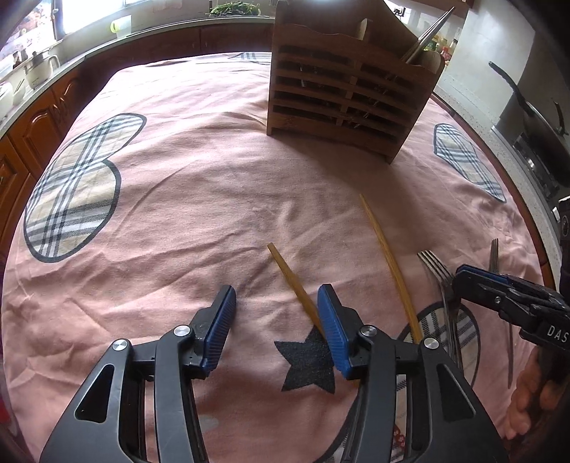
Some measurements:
Work out how far the short wooden chopstick at (290,278) is from the camera's viewpoint. (Unit: inches)

Around 5.2 inches.

Depth estimate for the slatted wooden utensil holder at (349,93), please. (Unit: inches)

Around 6.1 inches.

how far away is the longer chopstick at (392,265) from the camera in this shot
(Unit: inches)

Around 5.6 inches.

Along the viewing direction, how far away is the black star at (308,367)? (Unit: inches)

Around 4.2 inches.

which one is more distant the spot at (319,345) or the pink tablecloth at (178,214)

The pink tablecloth at (178,214).

Please estimate how far the short wooden chopstick at (290,278) lies from the slatted wooden utensil holder at (349,93). (Unit: inches)

Around 6.3 inches.

